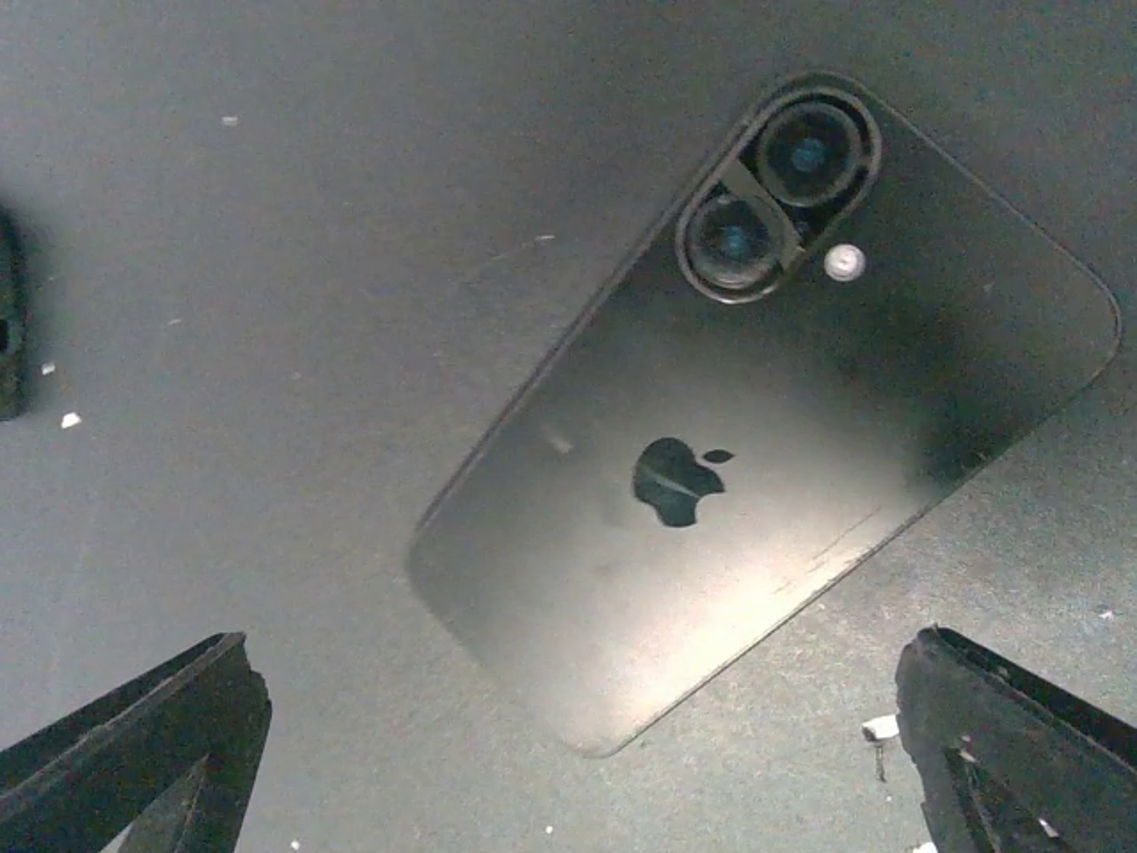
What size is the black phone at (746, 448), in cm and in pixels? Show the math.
Real size ≈ 14.9 cm
Endpoints: (530, 704), (976, 179)
Apparent size = √((976 - 530)² + (704 - 179)²) = 689 px
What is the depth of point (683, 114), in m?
0.128
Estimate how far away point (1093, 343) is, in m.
0.112
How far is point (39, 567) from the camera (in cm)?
25.5
